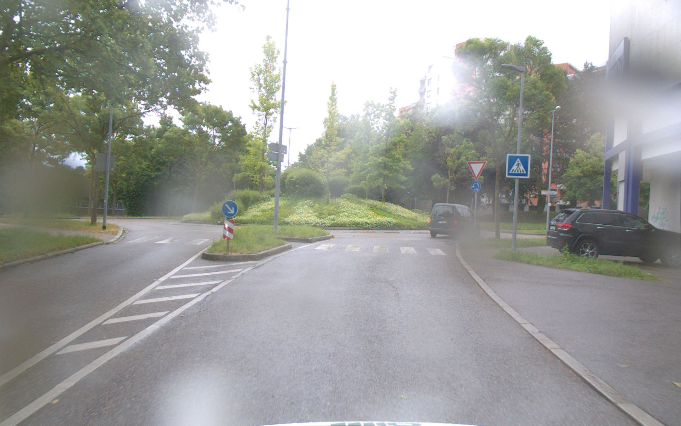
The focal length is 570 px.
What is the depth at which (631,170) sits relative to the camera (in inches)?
980

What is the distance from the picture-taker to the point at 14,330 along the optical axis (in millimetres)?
6902

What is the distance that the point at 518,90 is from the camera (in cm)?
2432

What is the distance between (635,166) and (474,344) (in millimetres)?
20999

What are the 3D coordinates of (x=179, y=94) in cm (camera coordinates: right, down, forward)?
(-464, -303, 1591)

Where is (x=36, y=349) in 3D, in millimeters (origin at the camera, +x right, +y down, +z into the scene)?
(-3292, 1419, 6082)

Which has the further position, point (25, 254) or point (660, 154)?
point (660, 154)

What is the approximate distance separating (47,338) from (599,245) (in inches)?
696

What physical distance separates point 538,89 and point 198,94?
14.8 meters

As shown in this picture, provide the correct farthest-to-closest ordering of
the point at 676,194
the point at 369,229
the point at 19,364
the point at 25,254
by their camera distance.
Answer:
the point at 369,229
the point at 676,194
the point at 25,254
the point at 19,364

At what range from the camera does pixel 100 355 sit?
5905 millimetres

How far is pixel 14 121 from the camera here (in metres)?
15.1

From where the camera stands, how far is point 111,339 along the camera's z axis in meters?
6.67

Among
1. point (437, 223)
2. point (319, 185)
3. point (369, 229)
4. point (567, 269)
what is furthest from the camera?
point (319, 185)

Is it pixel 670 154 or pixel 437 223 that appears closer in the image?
pixel 670 154

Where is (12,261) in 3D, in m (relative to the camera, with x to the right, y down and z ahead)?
(-7.19, 1.07, 12.35)

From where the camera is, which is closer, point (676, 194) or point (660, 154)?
point (660, 154)

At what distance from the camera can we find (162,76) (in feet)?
52.0

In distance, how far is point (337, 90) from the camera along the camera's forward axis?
40.4 metres

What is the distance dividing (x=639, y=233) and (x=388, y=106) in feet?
86.4

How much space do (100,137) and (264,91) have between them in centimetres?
1632

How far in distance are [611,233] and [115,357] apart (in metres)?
16.1

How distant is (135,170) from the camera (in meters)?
53.7
